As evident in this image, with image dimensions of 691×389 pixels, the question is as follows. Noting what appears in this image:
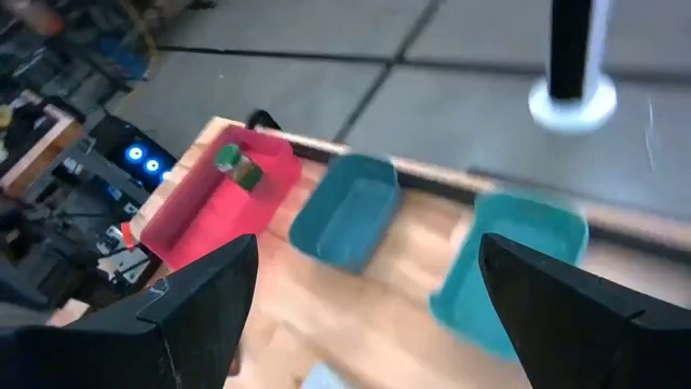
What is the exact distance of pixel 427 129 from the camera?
167.4 cm

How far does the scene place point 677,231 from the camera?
1.047 ft

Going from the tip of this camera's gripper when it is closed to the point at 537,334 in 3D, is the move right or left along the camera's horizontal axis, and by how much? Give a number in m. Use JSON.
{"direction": "right", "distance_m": 0.035}

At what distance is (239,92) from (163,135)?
0.760m

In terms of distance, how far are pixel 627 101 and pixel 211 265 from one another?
1704mm

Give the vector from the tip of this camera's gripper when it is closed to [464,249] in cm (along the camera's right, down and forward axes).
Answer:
(11.7, 4.0, 26.0)

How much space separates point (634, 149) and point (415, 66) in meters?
1.114

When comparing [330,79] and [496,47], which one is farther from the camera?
[330,79]

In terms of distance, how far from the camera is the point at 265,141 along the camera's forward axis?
0.603m

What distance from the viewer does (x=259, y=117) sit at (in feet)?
2.289

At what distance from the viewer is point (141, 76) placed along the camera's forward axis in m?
3.840

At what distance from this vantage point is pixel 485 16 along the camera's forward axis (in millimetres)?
1943

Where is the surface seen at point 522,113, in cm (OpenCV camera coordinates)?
(75.9, -33.7, 149.0)

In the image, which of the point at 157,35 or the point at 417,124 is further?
the point at 157,35

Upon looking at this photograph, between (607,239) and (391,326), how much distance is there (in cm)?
23.7

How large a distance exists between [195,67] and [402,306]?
11.667 ft

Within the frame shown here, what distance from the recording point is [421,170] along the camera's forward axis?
1.566 feet

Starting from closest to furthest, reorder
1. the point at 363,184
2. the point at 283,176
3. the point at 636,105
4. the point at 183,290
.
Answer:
the point at 183,290 < the point at 363,184 < the point at 283,176 < the point at 636,105

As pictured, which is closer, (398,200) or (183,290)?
(183,290)

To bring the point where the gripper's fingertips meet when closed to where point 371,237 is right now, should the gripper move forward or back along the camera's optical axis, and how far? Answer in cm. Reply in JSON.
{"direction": "forward", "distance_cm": 31.8}

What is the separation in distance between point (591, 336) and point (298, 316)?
42.3 centimetres

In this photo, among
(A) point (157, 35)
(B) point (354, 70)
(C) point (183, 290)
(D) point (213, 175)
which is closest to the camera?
(C) point (183, 290)

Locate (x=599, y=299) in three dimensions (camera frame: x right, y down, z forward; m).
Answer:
(0.048, 0.020, 0.066)

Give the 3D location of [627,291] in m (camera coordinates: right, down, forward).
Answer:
(0.057, 0.020, 0.069)

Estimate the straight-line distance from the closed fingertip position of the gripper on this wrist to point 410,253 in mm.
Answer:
337

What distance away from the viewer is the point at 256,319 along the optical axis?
480 millimetres

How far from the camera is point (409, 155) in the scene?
1.634 m
